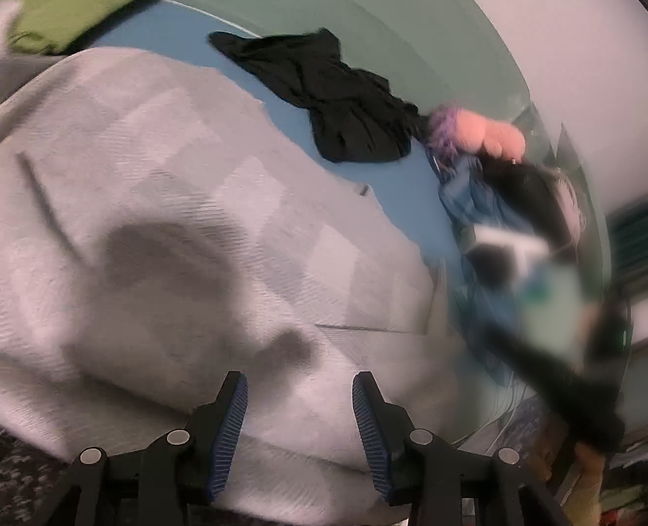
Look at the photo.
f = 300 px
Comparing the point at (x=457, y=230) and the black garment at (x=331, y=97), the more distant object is the point at (x=457, y=230).
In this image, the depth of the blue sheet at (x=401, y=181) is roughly 44.3 centimeters.
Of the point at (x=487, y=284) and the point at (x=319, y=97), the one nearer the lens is the point at (x=319, y=97).
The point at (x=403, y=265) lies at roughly 32.8 centimeters from the camera.
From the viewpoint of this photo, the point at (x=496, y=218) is 49.5 centimeters away.
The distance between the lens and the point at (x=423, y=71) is 50.7 centimeters.
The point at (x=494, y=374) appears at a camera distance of 39.4 centimeters.
